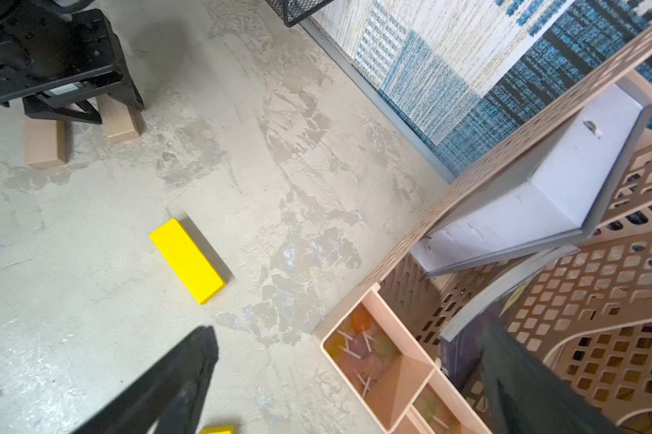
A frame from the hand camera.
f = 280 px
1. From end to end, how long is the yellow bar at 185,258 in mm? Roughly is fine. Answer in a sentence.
I'd say 92 mm.
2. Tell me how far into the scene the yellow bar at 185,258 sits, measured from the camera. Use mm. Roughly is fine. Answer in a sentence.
It's 302 mm away.
